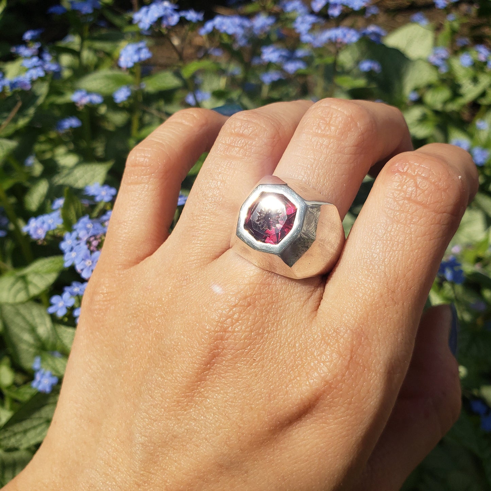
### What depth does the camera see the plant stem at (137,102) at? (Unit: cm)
31.0

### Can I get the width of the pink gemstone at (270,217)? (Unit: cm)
1.1

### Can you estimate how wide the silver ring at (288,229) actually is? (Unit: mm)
25

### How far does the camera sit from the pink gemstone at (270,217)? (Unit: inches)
5.8

